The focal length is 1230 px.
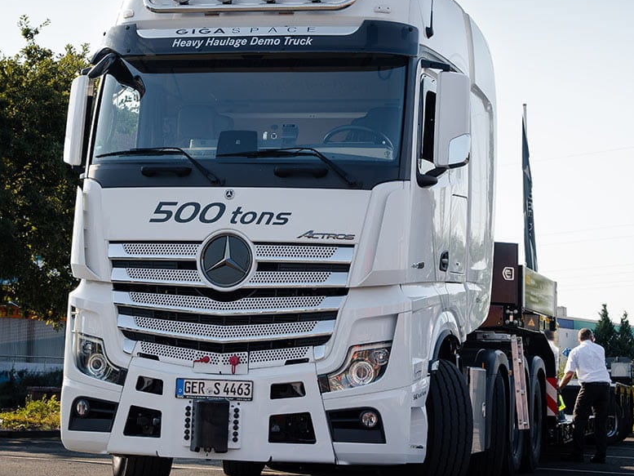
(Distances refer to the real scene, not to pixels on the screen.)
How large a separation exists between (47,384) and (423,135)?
36546mm

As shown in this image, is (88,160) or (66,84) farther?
(66,84)

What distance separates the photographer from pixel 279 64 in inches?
361

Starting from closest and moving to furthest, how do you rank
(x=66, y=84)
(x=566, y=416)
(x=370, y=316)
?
(x=370, y=316) → (x=566, y=416) → (x=66, y=84)

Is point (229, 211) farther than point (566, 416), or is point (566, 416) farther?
point (566, 416)

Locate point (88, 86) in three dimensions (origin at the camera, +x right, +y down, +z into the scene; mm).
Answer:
(-1770, -1177, 9518)

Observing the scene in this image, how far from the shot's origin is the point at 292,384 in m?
8.39

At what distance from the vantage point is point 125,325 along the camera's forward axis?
8698 millimetres

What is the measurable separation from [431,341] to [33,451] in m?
9.24

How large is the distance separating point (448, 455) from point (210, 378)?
6.67ft

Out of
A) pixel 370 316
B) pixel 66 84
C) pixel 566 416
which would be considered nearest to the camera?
pixel 370 316

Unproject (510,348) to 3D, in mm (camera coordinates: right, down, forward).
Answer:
(2131, 1214, 13489)

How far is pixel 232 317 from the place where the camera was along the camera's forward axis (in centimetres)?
851

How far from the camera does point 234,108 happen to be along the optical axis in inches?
357

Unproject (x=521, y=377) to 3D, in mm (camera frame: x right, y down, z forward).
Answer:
(2313, 1576, 13827)

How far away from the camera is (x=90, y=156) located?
9282 mm

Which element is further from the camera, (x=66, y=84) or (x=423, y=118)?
(x=66, y=84)

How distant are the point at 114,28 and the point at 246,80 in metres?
1.21

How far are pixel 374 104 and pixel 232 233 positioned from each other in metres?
1.45

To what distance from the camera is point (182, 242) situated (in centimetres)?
861

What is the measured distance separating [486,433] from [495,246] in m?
4.29

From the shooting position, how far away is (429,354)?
29.5 ft

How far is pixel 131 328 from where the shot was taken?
8682 mm
